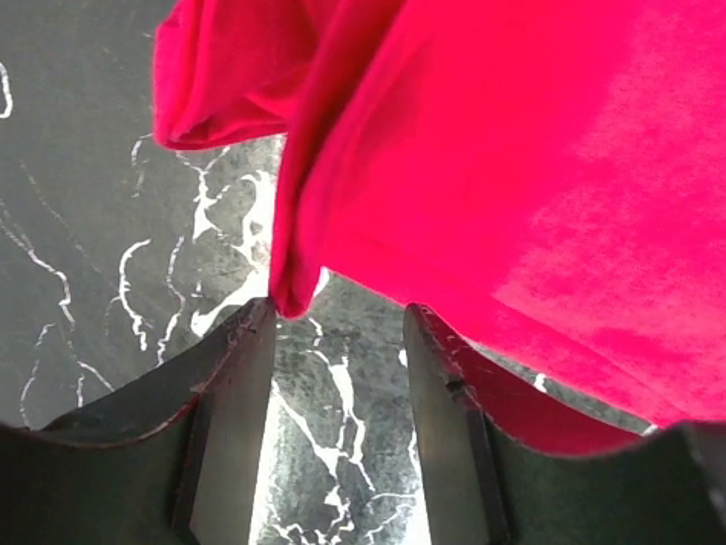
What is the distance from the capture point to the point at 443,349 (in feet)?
0.365

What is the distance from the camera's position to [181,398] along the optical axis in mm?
85

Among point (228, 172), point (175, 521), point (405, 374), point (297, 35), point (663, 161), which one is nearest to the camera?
point (175, 521)

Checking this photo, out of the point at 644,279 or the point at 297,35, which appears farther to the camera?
the point at 644,279

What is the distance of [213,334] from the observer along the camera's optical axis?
11.7 cm

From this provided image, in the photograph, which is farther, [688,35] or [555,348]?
[555,348]

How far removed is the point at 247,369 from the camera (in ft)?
0.351

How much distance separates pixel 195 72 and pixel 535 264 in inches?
3.78

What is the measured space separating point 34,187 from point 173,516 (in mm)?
137

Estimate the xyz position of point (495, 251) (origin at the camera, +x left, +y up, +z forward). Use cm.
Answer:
(-3.4, 0.5, 15.3)

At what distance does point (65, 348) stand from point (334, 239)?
105mm

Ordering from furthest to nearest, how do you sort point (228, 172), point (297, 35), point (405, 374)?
point (405, 374) → point (228, 172) → point (297, 35)

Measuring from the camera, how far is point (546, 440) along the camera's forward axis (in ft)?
0.232

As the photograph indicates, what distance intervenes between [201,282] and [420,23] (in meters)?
0.097

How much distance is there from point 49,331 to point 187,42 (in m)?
0.135

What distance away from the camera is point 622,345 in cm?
16.2

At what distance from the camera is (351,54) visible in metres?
0.121

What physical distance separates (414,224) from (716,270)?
0.245 feet

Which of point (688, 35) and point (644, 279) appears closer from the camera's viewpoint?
point (688, 35)

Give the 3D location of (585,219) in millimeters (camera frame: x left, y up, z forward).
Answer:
(-54, 13, 146)

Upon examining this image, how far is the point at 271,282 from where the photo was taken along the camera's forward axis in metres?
0.156

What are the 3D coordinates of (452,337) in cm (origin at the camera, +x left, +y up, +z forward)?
(-1.8, -1.3, 11.9)

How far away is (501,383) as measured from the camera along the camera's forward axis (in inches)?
3.75
